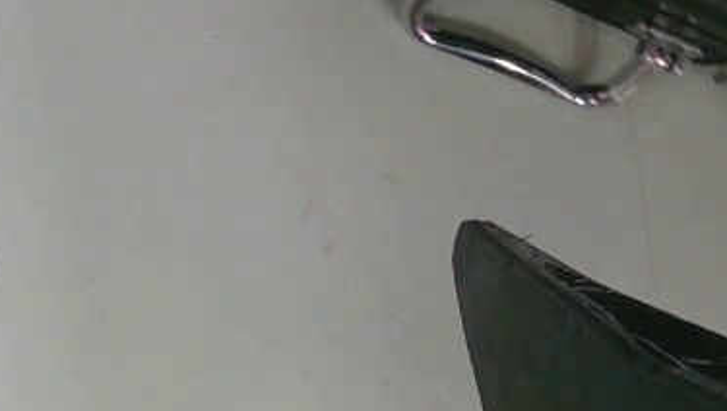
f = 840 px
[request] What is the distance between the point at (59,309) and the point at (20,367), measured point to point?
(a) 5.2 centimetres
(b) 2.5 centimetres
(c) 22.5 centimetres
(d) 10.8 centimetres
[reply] (b) 2.5 centimetres
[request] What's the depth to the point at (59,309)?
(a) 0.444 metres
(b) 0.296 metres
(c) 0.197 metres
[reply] (b) 0.296 metres
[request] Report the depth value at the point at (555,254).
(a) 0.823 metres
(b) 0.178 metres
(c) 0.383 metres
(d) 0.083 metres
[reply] (c) 0.383 metres
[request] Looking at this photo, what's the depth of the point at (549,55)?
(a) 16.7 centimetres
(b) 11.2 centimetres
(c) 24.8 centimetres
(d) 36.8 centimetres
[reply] (d) 36.8 centimetres
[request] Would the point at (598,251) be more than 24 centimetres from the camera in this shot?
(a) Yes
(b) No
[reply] (a) Yes
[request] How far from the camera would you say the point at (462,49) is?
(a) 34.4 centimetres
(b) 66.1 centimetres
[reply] (a) 34.4 centimetres
